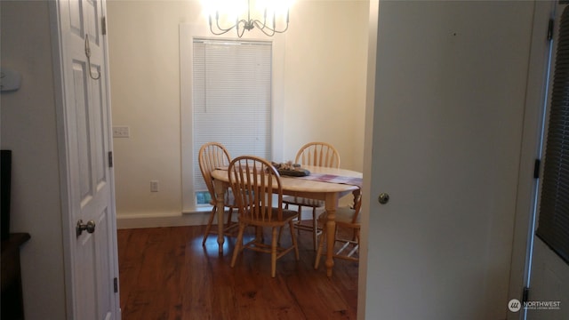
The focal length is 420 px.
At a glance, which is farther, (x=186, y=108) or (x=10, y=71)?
(x=186, y=108)

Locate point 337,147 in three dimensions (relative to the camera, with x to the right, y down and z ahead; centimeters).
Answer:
(59, -14, 463)

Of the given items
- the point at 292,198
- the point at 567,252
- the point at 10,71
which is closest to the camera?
the point at 10,71

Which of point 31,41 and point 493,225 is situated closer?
point 31,41

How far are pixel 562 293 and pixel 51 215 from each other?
200cm

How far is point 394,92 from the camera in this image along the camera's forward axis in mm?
1863

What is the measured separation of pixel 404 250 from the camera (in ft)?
6.60

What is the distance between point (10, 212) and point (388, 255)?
61.0 inches

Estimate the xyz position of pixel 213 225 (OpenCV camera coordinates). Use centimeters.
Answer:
(-73, 68, 434)

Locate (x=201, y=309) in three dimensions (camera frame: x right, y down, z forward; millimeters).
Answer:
(-524, 945, 2635)

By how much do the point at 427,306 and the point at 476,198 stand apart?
59 centimetres

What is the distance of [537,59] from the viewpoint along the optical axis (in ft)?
6.18

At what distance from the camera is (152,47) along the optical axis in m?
4.02

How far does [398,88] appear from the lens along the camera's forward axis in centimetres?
187

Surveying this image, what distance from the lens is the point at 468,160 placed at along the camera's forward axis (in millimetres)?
1982

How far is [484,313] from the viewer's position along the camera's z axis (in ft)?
6.96

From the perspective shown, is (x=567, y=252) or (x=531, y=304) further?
(x=531, y=304)

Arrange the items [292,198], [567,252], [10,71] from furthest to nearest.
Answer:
[292,198] → [567,252] → [10,71]

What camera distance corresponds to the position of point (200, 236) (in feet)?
13.1

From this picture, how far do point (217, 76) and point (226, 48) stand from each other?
11.7 inches

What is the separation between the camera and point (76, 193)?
1504 millimetres

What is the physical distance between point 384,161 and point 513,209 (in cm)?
71

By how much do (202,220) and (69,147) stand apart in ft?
9.94
